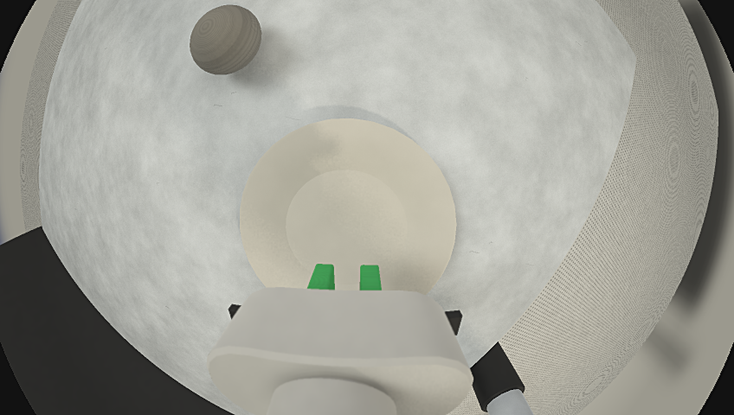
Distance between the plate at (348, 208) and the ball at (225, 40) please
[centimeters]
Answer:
It comes to 17.8 cm.
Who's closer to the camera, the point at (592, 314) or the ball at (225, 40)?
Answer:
The ball at (225, 40), I think.
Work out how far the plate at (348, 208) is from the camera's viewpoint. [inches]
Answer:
The depth is 8.6 in.
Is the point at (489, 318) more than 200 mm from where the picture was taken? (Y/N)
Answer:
Y.
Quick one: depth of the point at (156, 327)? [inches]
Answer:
10.7 in, roughly.
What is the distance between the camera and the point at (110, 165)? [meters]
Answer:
About 0.204 m from the camera.
